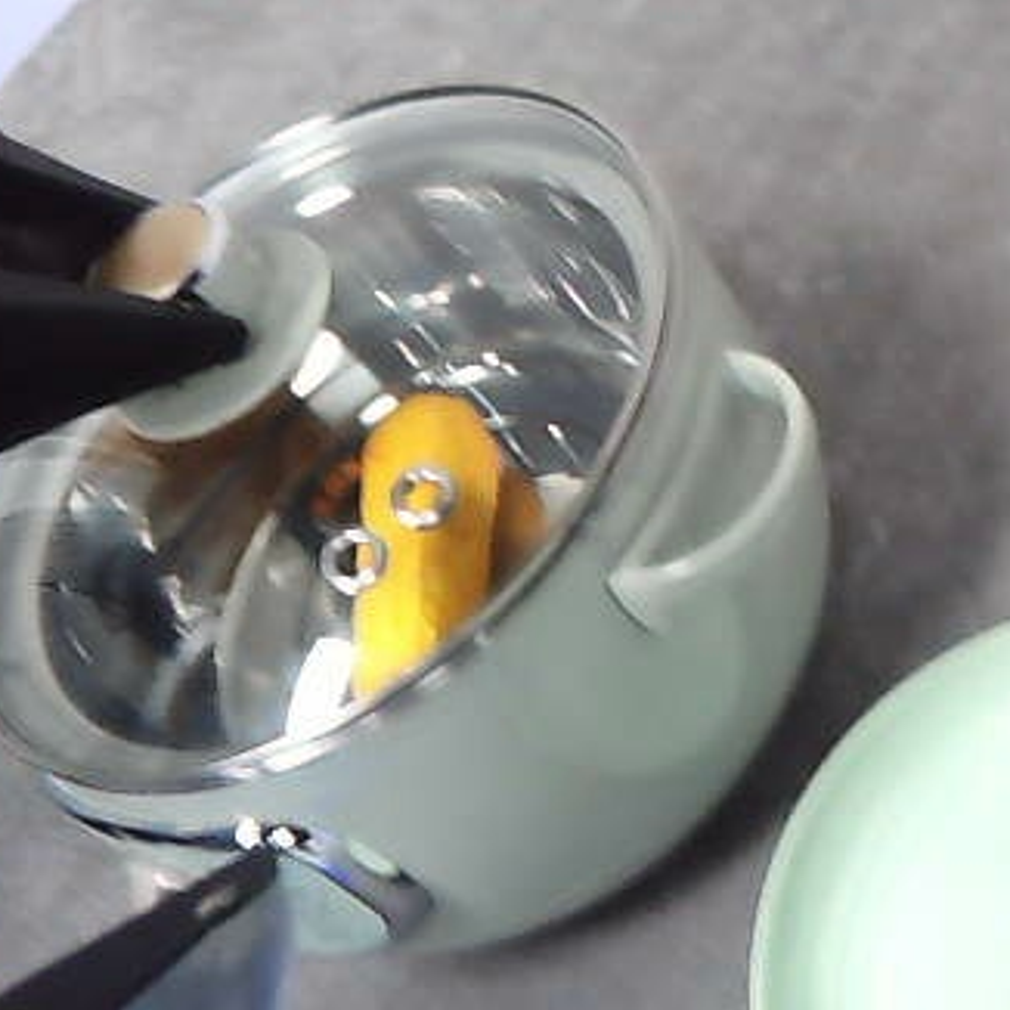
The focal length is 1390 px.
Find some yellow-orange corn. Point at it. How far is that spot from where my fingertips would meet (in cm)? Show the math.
Where the fingertips would meet: at (671, 881), depth: about 13.4 cm
Yellow-orange corn: at (422, 531), depth: about 42.4 cm
Forward = object depth - fingertip depth = 42.4 - 13.4 = 29.0 cm
Right of the fingertips: about -7.6 cm
Down from the fingertips: about -5.1 cm
Distance = sqrt(forward^2 + right^2 + down^2) = sqrt(29.0^2 + (-7.6)^2 + (-5.1)^2) = 30.4 cm
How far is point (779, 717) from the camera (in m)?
0.42
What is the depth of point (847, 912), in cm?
39.7
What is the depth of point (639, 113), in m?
0.66
